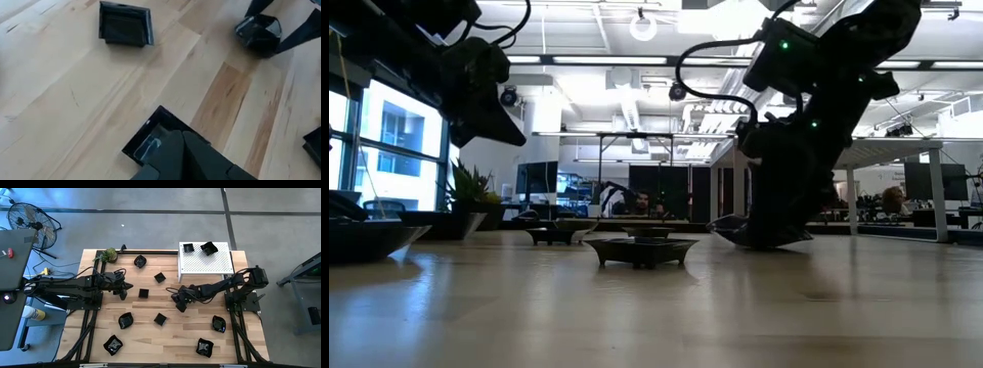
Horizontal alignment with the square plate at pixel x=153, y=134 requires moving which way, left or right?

Left.

